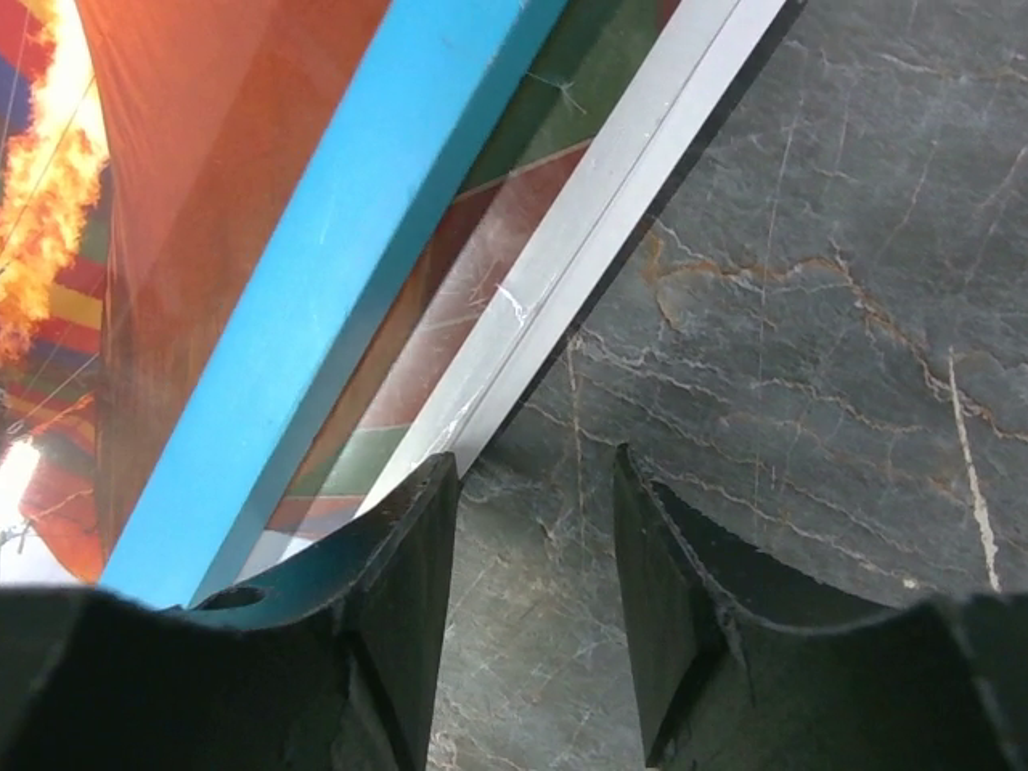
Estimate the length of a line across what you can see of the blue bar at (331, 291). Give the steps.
Real size: about 2.8 cm
Opposite edges: (264, 253), (381, 320)
Size in pixels = sqrt((381 - 264)^2 + (320 - 253)^2) = 135 px
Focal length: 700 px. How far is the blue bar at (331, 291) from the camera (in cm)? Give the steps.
Distance = focal length * real size / size in pixels = 700 * 2.8 / 135 = 14.5 cm
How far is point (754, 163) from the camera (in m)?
0.138
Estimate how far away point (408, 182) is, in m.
0.140
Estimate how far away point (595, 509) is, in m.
0.156
